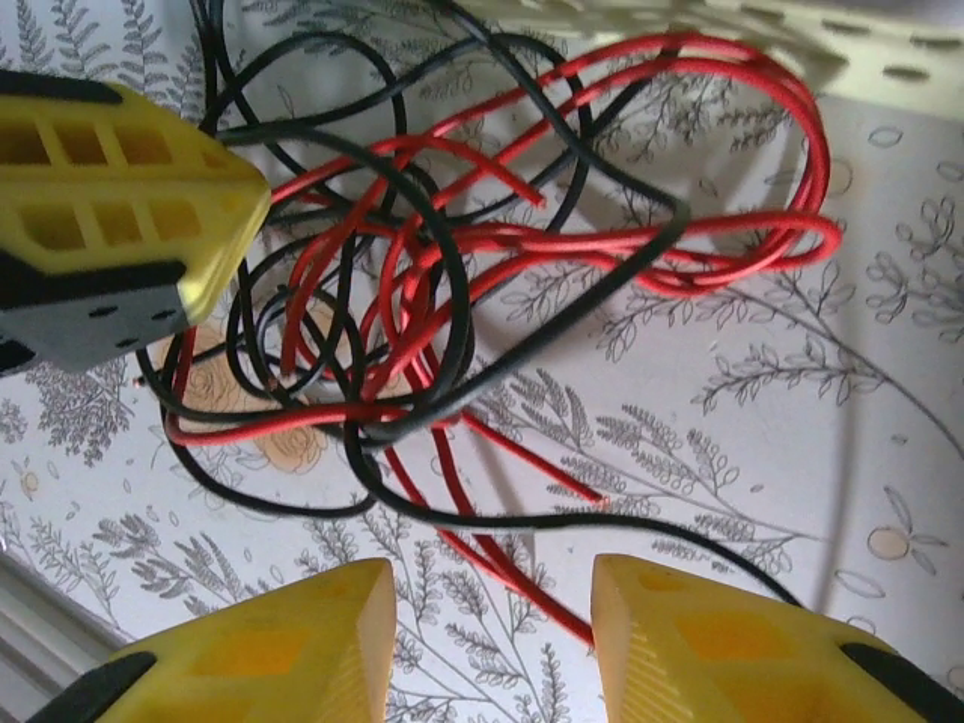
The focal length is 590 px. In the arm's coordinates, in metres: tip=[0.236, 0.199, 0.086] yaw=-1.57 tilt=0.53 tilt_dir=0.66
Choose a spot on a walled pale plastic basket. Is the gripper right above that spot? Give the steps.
Walled pale plastic basket: pixel (862, 56)
Going straight down, the gripper lands at: (580, 480)
Gap right in the image ≈ 0.062 m
Gap up in the image ≈ 0.093 m
Image right, in the arm's axes = (cos(yaw), sin(yaw)) = (cos(-1.57), sin(-1.57)) = (0.001, -1.000)
Image up, in the arm's axes = (-sin(yaw), cos(yaw)) = (1.000, 0.001)
Move = gap right × image right + gap up × image up = 0.062 × (0.001, -1.000) + 0.093 × (1.000, 0.001) = (0.093, -0.062) m
Goal = tip + move = (0.236, 0.199) + (0.093, -0.062) = (0.329, 0.137) m
Distance to move = √(0.093² + (-0.062)²) = 0.112 m
Lined up (within 0.02 m)? 0.112 ≥ 0.02, so no
